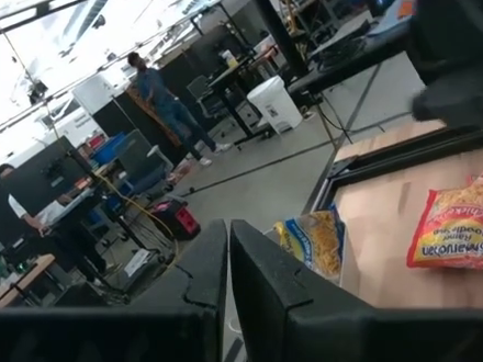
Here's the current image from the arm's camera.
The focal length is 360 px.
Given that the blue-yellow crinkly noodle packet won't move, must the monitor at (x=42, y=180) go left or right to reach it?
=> Right
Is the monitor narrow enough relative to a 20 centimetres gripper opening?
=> No
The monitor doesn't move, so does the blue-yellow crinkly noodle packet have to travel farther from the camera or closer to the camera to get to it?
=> Farther
